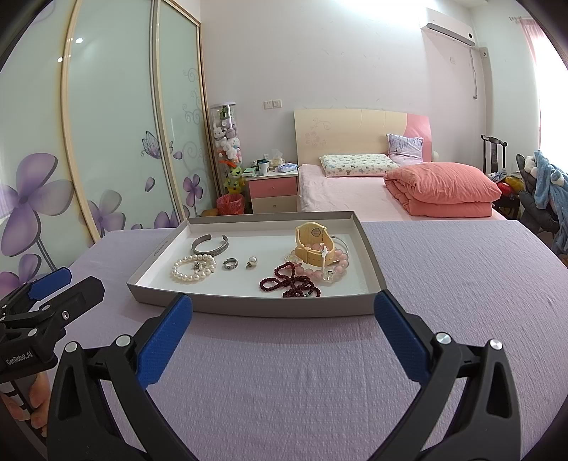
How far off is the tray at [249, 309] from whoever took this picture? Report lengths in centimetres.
22

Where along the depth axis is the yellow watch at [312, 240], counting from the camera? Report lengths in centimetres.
33

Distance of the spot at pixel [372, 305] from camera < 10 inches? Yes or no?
yes

